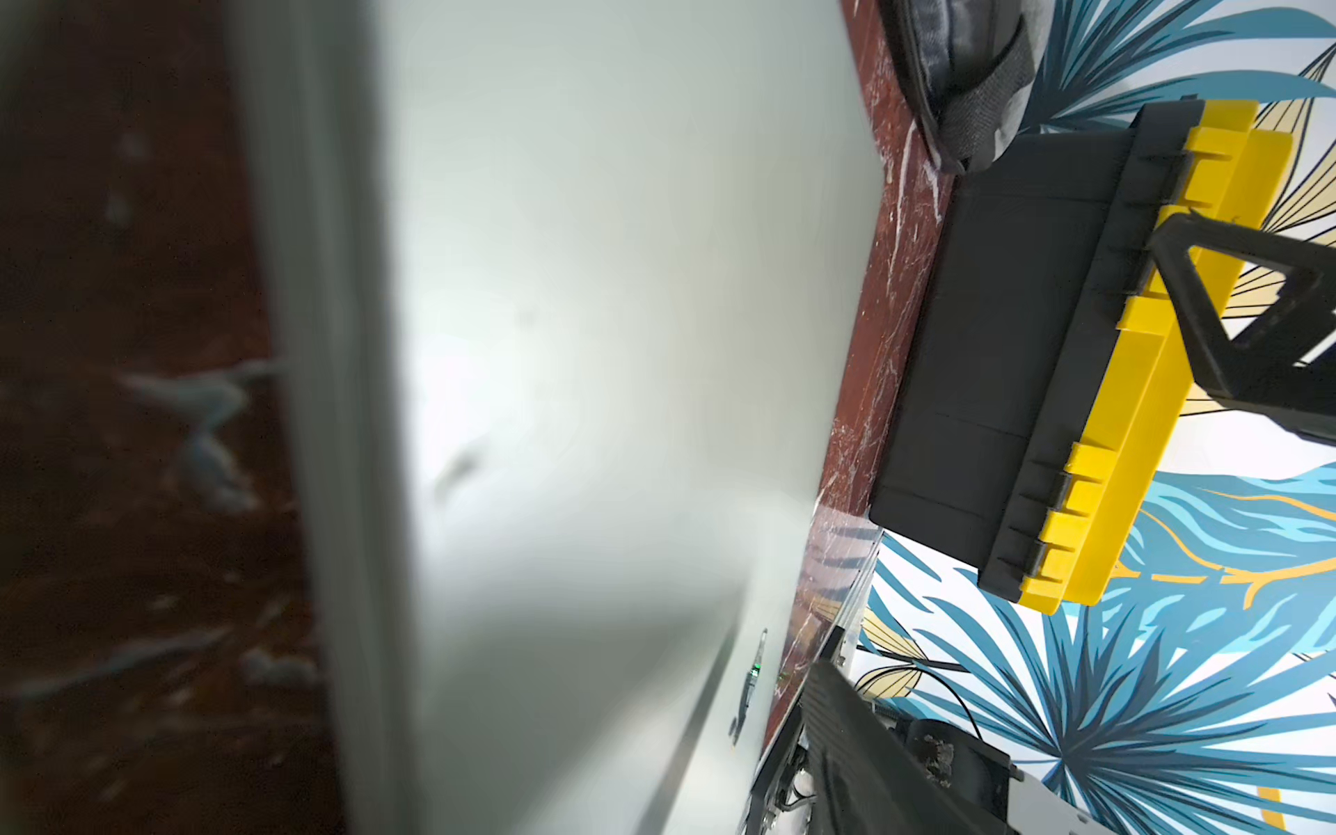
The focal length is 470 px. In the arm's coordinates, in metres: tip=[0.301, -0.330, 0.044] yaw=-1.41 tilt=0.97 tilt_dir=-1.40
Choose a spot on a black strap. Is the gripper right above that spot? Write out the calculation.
Black strap: pixel (971, 114)
Where the gripper would land: (578, 621)
Offset right in the image: about 0.213 m
Offset up in the image: about 0.105 m
Image right, in the arm's axes = (cos(yaw), sin(yaw)) = (cos(-1.41), sin(-1.41)) = (0.160, -0.987)
Image up, in the arm's axes = (-sin(yaw), cos(yaw)) = (0.987, 0.160)
Move = offset right * image right + offset up * image up = 0.213 * (0.160, -0.987) + 0.105 * (0.987, 0.160) = (0.138, -0.193) m
Target = tip + move = (0.301, -0.330) + (0.138, -0.193) = (0.439, -0.523) m
Distance to move = sqrt(0.138^2 + (-0.193)^2) = 0.237 m
Lined up (within 0.02 m)? 0.237 >= 0.02, so no
